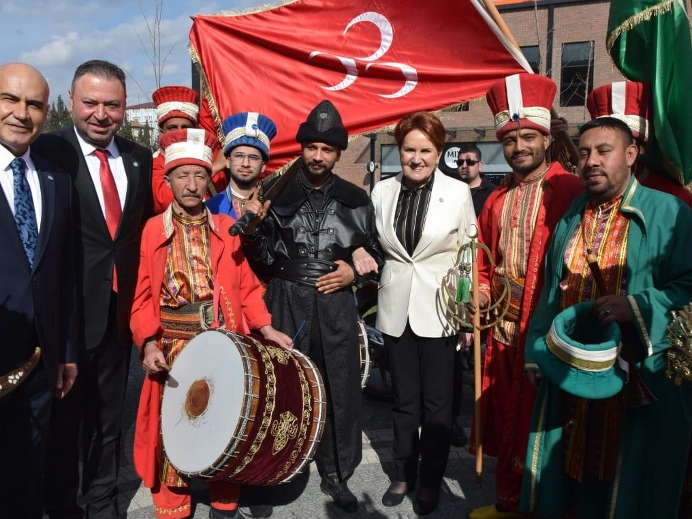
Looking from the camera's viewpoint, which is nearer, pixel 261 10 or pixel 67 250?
pixel 67 250

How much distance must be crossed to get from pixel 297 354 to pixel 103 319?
1.04 meters

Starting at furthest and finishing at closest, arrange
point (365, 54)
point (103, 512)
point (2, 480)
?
point (365, 54) > point (103, 512) > point (2, 480)

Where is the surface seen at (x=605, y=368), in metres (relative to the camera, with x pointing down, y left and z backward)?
(0.45, -1.06, -2.59)

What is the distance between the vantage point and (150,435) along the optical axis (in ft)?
10.9

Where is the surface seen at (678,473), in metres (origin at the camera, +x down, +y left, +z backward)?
(0.93, -1.44, -2.78)

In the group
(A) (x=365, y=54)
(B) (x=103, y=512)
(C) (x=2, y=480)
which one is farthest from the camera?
(A) (x=365, y=54)

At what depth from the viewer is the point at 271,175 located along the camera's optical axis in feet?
14.7

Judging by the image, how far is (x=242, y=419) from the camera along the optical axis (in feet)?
9.23

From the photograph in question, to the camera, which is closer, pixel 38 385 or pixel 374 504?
pixel 38 385

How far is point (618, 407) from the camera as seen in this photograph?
297 centimetres

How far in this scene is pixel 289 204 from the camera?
148 inches

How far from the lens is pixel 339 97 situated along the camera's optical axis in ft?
16.0

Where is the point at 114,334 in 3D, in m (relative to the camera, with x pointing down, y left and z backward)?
(0.41, 1.27, -3.35)

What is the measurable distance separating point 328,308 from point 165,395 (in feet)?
3.47

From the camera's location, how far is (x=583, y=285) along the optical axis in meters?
3.06

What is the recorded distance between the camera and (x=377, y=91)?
483 centimetres

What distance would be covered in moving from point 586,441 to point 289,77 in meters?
3.35

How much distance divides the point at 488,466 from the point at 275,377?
216 centimetres

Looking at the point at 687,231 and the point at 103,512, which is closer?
the point at 687,231

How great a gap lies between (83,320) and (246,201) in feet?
3.89

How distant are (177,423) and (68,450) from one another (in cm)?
70

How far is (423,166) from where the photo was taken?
12.3ft
